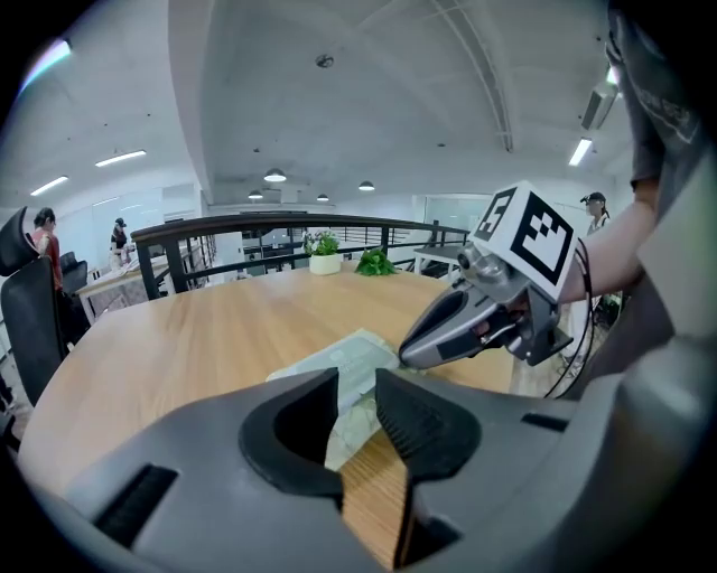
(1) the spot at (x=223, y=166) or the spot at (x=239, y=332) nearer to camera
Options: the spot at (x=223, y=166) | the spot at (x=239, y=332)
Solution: the spot at (x=239, y=332)
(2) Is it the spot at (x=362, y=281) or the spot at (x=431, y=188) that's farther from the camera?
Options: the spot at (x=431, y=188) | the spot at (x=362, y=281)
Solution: the spot at (x=431, y=188)
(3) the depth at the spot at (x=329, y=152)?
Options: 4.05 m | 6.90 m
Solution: 4.05 m
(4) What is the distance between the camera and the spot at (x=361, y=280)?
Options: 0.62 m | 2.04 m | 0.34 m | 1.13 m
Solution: 0.62 m
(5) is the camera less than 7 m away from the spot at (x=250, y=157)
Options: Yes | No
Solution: Yes
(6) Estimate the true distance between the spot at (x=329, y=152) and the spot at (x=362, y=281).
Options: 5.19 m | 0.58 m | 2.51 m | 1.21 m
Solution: 5.19 m
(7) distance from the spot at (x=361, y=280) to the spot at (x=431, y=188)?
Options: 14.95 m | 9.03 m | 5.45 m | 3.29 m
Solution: 5.45 m
